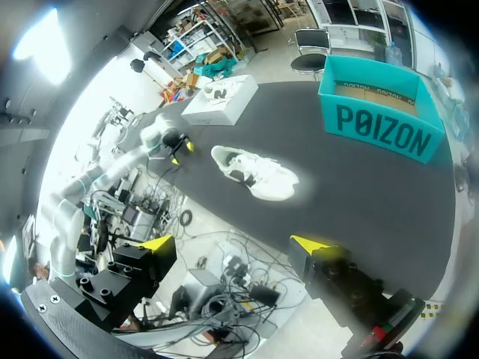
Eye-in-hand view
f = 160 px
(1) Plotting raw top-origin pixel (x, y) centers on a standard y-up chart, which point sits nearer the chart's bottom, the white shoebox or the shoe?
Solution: The white shoebox.
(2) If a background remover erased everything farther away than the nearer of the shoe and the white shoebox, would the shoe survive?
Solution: Yes.
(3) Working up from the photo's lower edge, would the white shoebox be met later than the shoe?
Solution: Yes.
